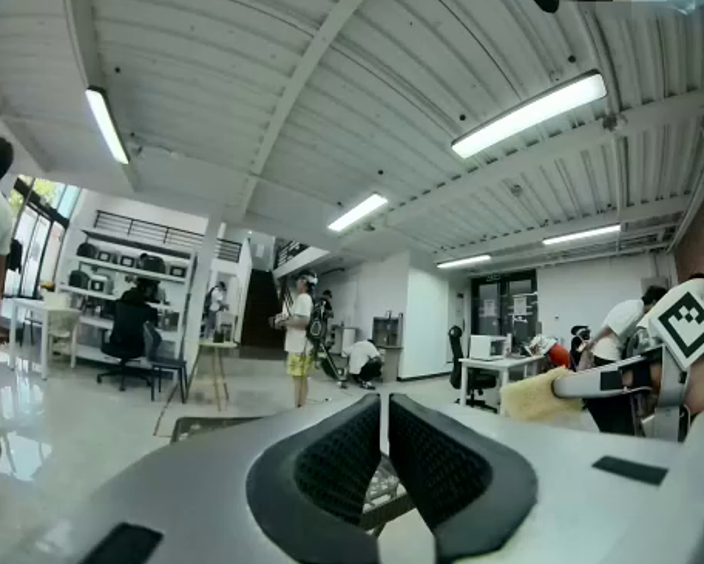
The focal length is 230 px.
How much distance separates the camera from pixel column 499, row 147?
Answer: about 1.85m
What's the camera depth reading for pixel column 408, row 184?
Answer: about 2.77m
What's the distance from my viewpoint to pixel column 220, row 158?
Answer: about 2.55m
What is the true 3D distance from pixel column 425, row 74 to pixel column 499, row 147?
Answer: about 1.09m
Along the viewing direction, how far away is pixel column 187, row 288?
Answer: about 3.07m
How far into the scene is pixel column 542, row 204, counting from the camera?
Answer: about 2.55m
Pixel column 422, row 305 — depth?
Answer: about 4.78m
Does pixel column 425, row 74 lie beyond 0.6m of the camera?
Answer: yes
